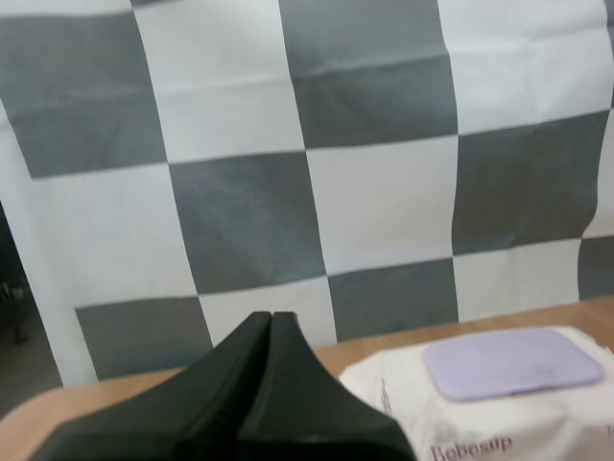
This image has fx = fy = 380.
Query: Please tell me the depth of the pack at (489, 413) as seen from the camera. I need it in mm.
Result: 236 millimetres
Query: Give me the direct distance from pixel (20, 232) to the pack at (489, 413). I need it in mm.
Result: 500 millimetres
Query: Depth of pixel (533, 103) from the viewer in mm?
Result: 373 millimetres
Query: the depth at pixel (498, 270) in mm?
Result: 468 millimetres
